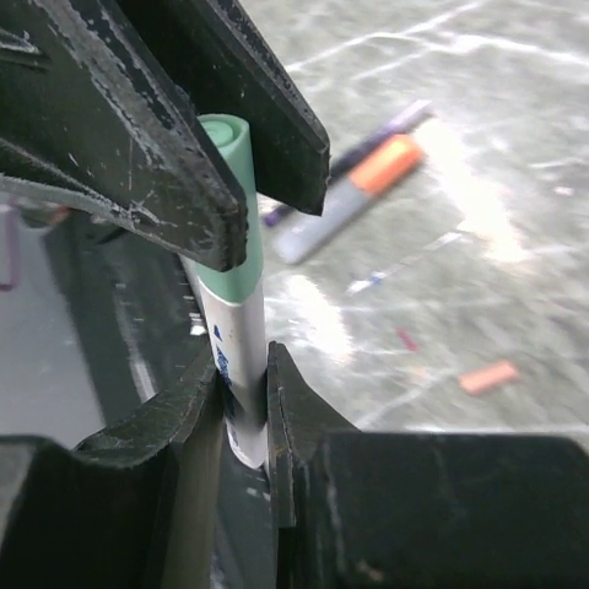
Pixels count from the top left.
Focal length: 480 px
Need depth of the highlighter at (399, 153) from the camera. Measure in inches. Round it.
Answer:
13 inches
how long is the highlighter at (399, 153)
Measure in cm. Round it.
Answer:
12 centimetres
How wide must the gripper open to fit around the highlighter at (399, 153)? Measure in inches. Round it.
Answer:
1 inch
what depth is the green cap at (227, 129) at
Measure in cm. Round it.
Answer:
7 centimetres
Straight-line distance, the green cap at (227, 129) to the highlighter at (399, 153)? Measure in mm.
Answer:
279 millimetres
